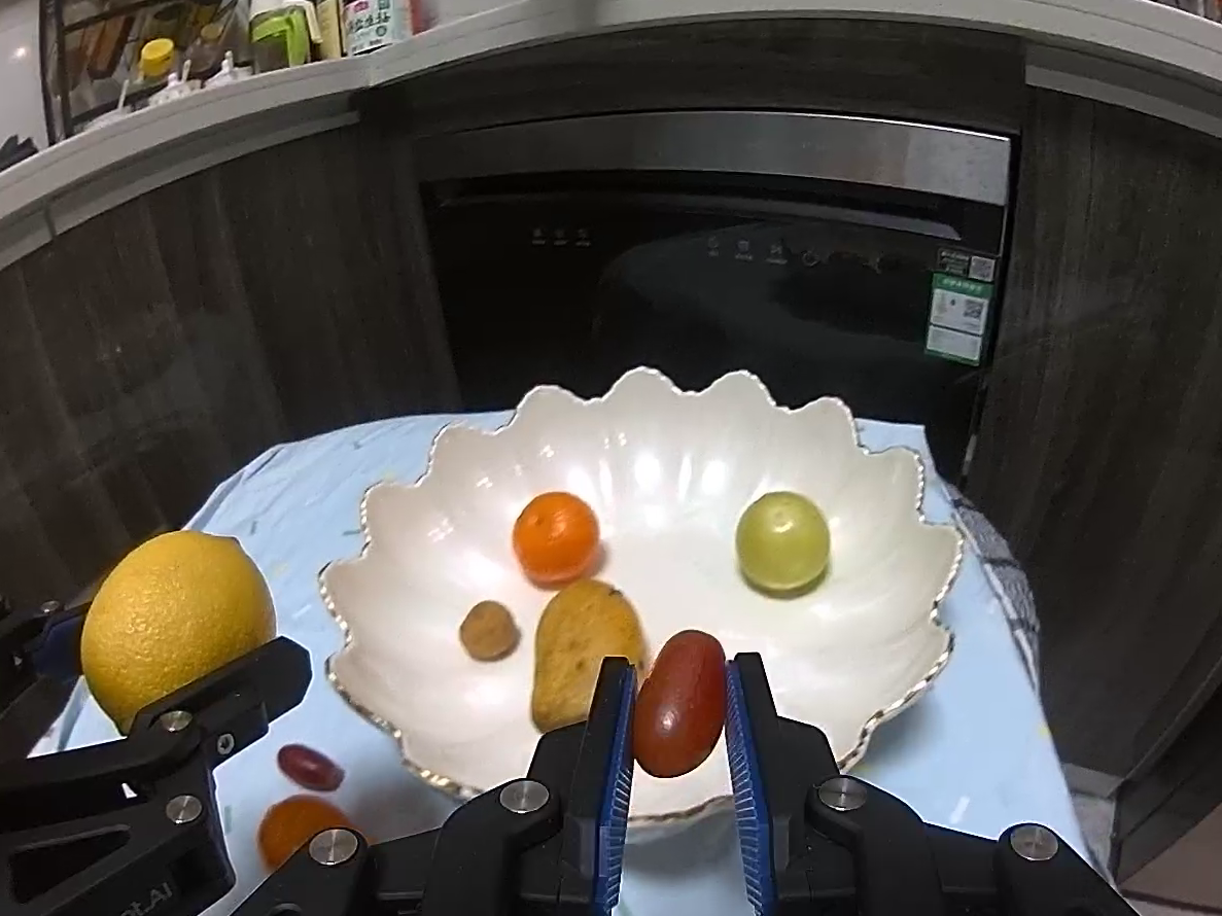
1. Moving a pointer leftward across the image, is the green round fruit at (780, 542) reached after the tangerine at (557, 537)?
No
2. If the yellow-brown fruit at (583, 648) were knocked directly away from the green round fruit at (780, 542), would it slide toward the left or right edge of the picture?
Left
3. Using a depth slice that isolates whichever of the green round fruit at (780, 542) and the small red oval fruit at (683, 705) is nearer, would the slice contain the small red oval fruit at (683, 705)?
Yes
